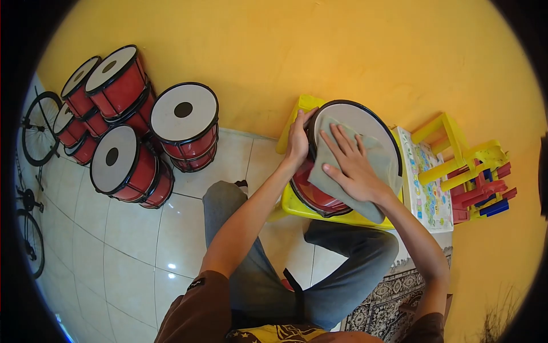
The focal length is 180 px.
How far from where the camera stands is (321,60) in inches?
19.64

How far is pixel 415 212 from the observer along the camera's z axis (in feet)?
1.81

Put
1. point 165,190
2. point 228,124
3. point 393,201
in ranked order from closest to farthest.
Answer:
point 393,201 < point 165,190 < point 228,124

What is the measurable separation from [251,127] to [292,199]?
0.55 meters

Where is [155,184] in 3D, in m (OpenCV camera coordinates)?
(-0.518, 0.033, 0.573)

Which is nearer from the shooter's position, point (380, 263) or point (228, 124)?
point (380, 263)

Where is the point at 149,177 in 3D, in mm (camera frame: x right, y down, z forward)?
(-508, 5, 522)

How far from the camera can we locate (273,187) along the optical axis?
1.077ft

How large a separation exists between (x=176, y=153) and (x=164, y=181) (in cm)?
24.7

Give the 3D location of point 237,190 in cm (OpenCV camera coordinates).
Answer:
(-10.1, 3.2, 37.4)

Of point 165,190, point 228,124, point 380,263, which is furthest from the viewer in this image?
point 228,124

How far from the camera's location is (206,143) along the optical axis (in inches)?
26.09

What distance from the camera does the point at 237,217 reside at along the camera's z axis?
11.89 inches

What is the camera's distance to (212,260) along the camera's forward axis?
0.27m

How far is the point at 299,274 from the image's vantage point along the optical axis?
773 mm

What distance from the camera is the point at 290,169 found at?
33.5 centimetres

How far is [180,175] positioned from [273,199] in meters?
0.67

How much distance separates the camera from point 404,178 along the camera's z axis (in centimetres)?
60.9

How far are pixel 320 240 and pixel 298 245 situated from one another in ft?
0.43

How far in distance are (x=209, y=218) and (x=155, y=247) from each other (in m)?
0.72

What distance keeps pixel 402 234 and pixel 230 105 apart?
778mm

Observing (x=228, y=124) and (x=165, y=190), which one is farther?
(x=228, y=124)
